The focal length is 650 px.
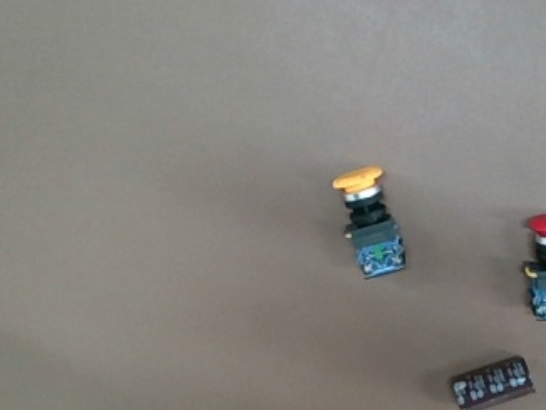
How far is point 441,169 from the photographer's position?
49.4 centimetres

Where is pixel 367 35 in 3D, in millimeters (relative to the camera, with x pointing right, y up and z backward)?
(72, 127, -492)

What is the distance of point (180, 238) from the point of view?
0.546 meters

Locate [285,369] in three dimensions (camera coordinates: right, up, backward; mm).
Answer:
(11, -139, -543)

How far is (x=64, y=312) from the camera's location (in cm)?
57.7

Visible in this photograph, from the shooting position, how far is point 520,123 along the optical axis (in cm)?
47.6

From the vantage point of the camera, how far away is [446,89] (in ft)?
1.591

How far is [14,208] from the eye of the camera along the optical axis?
57.2cm

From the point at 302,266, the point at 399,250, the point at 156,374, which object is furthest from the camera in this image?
the point at 156,374

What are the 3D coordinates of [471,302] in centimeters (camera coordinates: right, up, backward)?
(16.0, -7.8, -50.3)

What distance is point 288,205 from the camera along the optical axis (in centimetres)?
52.3

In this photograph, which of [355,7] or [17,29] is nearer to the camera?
[355,7]

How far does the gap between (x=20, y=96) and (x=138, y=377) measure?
249 millimetres

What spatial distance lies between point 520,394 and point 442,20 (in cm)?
29.6

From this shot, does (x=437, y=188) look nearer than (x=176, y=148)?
Yes

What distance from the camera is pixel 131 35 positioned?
53.0 centimetres

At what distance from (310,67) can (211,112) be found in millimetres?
85

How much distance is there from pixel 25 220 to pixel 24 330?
0.098m

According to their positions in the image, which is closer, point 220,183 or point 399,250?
point 399,250

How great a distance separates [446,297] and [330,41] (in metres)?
0.219

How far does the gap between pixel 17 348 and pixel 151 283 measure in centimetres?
13.9

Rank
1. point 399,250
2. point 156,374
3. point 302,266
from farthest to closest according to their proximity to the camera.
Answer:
point 156,374
point 302,266
point 399,250

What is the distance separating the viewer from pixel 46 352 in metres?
0.587
